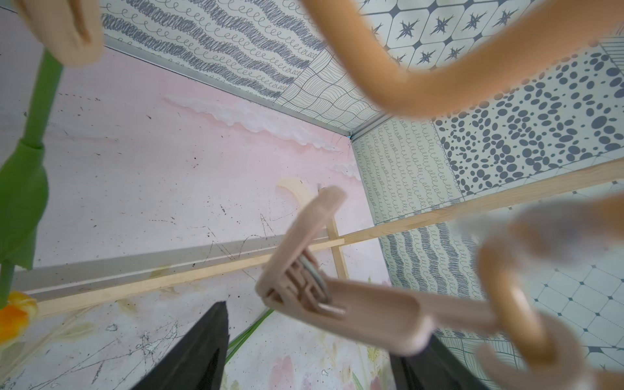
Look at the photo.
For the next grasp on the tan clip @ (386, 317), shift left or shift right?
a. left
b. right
b. right
